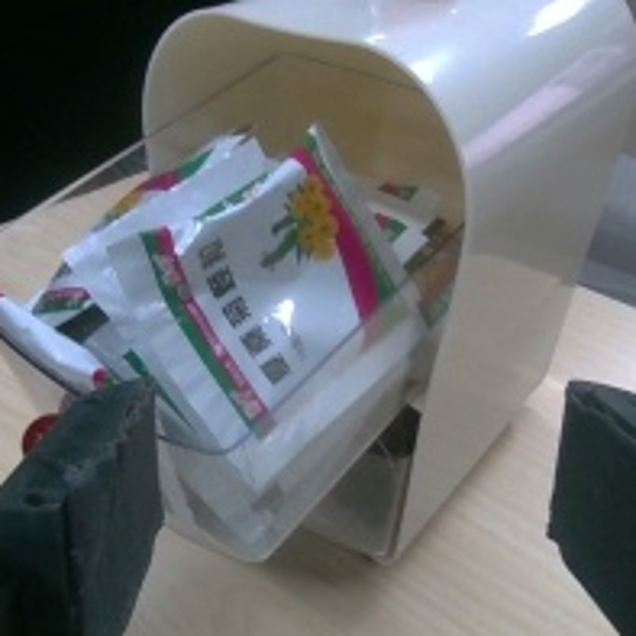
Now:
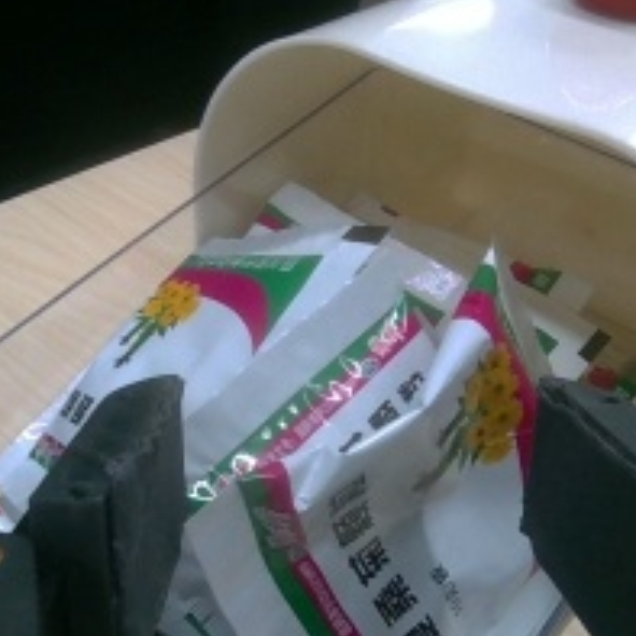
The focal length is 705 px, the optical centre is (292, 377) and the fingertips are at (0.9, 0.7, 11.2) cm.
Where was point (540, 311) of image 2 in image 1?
[397, 210]
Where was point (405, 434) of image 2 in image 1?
[244, 215]
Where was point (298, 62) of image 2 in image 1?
[205, 37]
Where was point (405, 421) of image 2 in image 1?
[242, 206]
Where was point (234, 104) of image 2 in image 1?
[166, 74]
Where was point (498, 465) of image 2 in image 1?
[325, 263]
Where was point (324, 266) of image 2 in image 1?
[215, 152]
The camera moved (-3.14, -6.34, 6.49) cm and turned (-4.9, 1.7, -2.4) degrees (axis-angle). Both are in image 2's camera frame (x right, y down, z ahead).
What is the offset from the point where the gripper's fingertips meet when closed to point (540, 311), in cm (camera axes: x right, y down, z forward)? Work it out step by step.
Same point in image 1: (397, 210)
Lens distortion: small
Without the rotation = (397, 210) rotated by (4.9, -1.7, 2.4) degrees = (386, 150)
Shift in y = 150 - 311 = -161 px
Pixels from centre = 150 - 377 = -227 px
Depth = (focal length × move down - pixels from centre × move ahead) / shift = (705 × (-6.34) - (-227) × 6.49) / (-161) = (-4469.7 - (-1473.23)) / (-161) = -2996.47 / (-161) = 18.6 cm
Right of the camera = (x - centre x) × depth / focal length = (540 - 292) × 18.6 / 705 = 6.5 cm
Down from the camera = (y - centre y) × depth / focal length = (311 - 377) × 18.6 / 705 = -1.7 cm
From the fingertips = (right, down, depth) - fingertips = (6.5, -1.7, 18.6) - (0.9, 0.7, 11.2) = (5.6, -2.4, 7.4) cm
Would closing now pinch that exact spot? no
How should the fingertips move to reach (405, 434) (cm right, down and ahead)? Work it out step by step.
Same point in image 1: (244, 215)
Lens distortion: small
Without the rotation = (244, 215) rotated by (4.9, -1.7, 2.4) degrees = (230, 147)
Shift in y = 147 - 434 = -287 px
Pixels from centre = 147 - 377 = -230 px
Depth = (focal length × move down - pixels from centre × move ahead) / shift = (705 × (-6.34) - (-230) × 6.49) / (-287) = (-4469.7 - (-1492.7)) / (-287) = -2977 / (-287) = 10.4 cm
Right of the camera = (x - centre x) × depth / focal length = (405 - 292) × 10.4 / 705 = 1.7 cm
Down from the camera = (y - centre y) × depth / focal length = (434 - 377) × 10.4 / 705 = 0.8 cm
From the fingertips = (right, down, depth) - fingertips = (1.7, 0.8, 10.4) - (0.9, 0.7, 11.2) = (0.8, 0.1, -0.8) cm
Would closing now pinch that exact spot? yes
